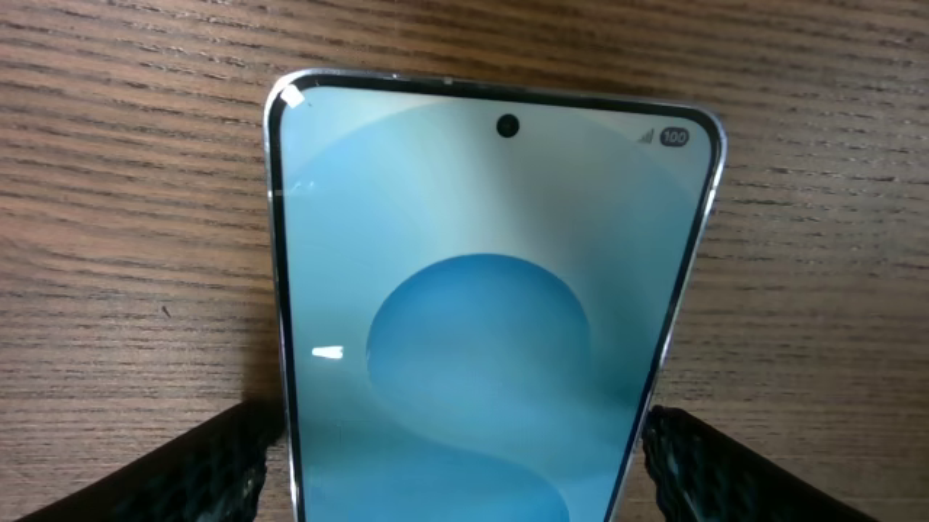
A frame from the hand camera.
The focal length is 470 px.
Prompt: What depth does the camera see the phone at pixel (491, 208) at, in millimetres? No need to be exact. Just the number.
Response: 75

Prompt: The phone, left or right of the fingertips, and how much, in millimetres? No need to be exact. Just the number. Positive means left.
Response: -5

